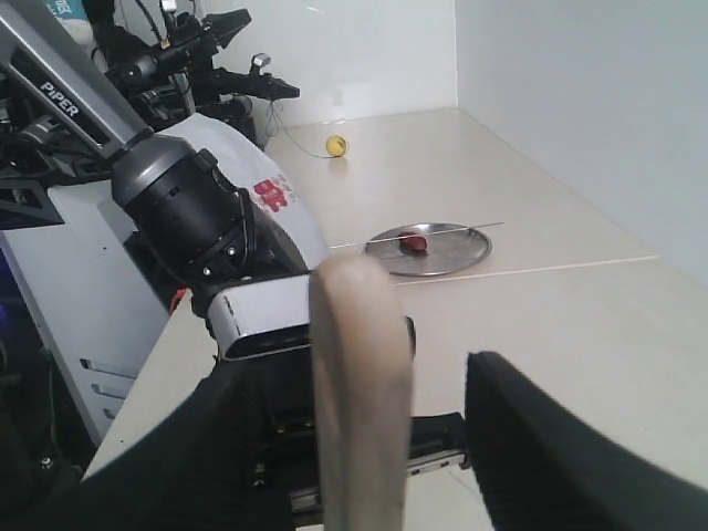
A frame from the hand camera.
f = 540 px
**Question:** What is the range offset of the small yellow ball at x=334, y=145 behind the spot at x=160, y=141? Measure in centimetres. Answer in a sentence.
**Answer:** That's about 116.7 cm.

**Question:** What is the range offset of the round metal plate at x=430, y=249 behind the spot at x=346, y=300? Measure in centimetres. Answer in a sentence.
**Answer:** That's about 79.2 cm.

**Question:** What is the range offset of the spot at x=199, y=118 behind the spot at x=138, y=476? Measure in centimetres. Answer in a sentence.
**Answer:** That's about 74.5 cm.

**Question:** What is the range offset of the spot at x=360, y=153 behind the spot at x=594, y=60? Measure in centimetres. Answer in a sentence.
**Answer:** That's about 61.0 cm.

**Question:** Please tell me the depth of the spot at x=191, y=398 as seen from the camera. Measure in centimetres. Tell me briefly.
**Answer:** Roughly 9.8 cm.

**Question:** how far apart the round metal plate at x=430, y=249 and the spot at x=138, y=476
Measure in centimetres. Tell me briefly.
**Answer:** Roughly 80.5 cm in a straight line.

